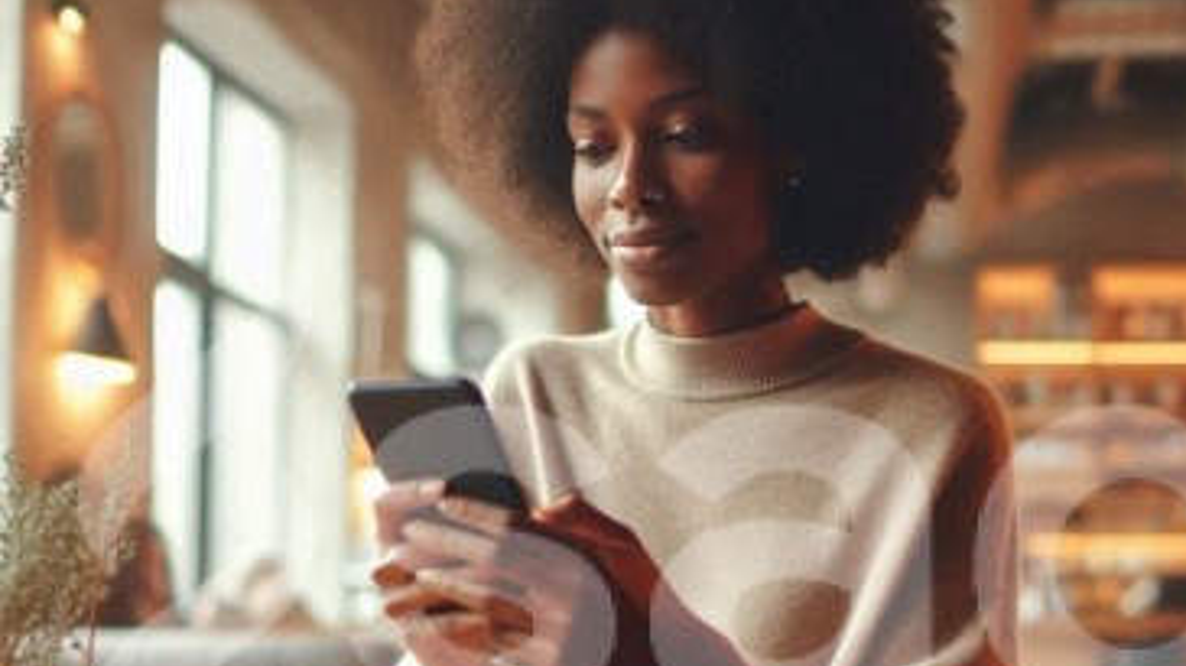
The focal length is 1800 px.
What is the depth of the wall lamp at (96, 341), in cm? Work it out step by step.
Opposite edges: (96, 294), (96, 389)
Actual span ≈ 26.3 cm
Apparent span = 389 - 294 = 95 px
Distance = focal length · actual span / apparent span = 1800 · 26.3 / 95 = 498.3 cm
